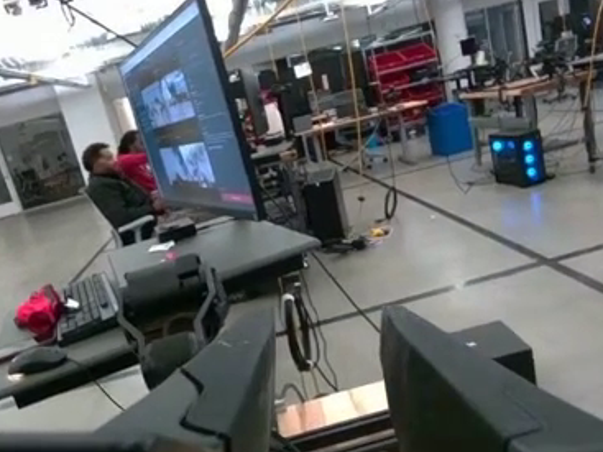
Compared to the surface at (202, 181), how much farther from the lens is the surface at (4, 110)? 377 cm
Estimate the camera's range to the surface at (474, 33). 579 cm
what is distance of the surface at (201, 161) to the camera 121 cm
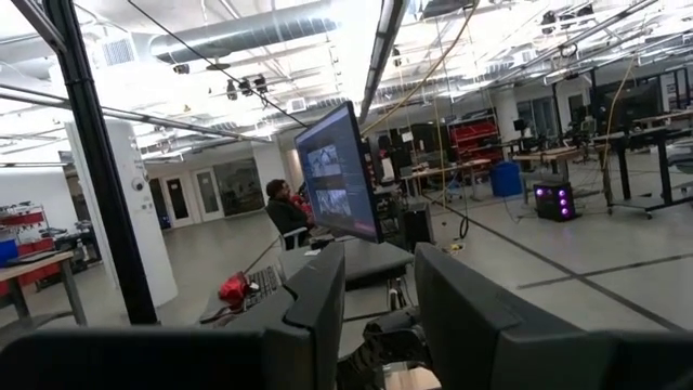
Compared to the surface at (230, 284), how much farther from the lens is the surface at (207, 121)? 393 cm
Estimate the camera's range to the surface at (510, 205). 595 cm
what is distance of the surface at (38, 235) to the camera 467 cm
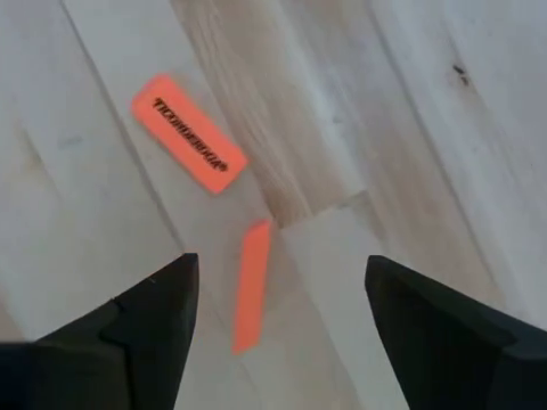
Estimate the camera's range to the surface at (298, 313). 17 cm
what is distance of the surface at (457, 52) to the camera 17 cm
